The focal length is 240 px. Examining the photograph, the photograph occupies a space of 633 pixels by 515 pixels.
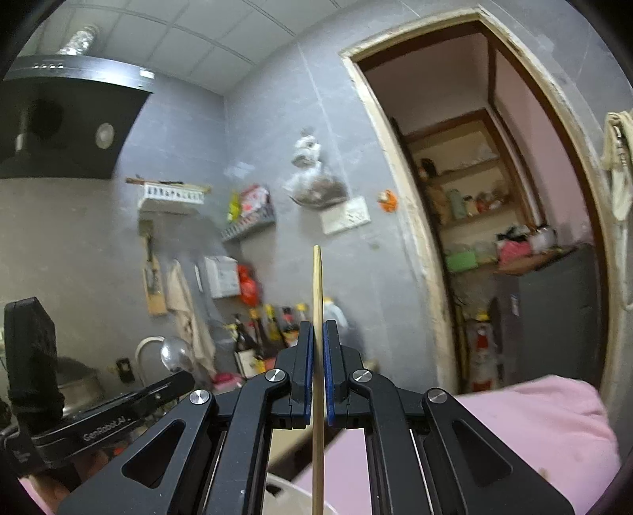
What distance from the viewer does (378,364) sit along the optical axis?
76.4 cm

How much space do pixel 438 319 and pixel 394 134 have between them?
25.88 inches

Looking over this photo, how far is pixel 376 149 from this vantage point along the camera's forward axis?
0.74m

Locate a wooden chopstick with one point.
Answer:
(317, 293)

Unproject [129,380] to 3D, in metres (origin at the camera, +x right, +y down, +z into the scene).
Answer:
(-0.578, 0.364, 0.531)

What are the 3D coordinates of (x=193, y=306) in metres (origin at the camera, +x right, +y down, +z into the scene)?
(-0.430, 0.150, 0.787)

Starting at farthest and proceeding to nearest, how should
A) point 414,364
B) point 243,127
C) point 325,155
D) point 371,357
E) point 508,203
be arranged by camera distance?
1. point 508,203
2. point 243,127
3. point 325,155
4. point 371,357
5. point 414,364

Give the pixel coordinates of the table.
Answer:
(534, 428)

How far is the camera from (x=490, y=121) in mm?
1345

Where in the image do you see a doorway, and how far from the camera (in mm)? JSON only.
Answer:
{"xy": [495, 238], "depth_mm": 1540}

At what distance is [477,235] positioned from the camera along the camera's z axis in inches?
64.08

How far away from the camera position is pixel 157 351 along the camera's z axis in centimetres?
67.5

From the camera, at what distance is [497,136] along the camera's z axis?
133.1cm

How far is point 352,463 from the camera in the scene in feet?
0.96

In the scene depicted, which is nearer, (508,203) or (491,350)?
(491,350)

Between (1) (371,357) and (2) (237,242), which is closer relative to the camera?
(1) (371,357)

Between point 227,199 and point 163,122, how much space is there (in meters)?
0.53

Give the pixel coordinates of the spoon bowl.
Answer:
(176, 355)

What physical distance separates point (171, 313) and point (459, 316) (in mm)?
1751

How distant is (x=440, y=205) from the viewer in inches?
68.85

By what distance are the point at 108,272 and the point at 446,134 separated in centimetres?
241.0
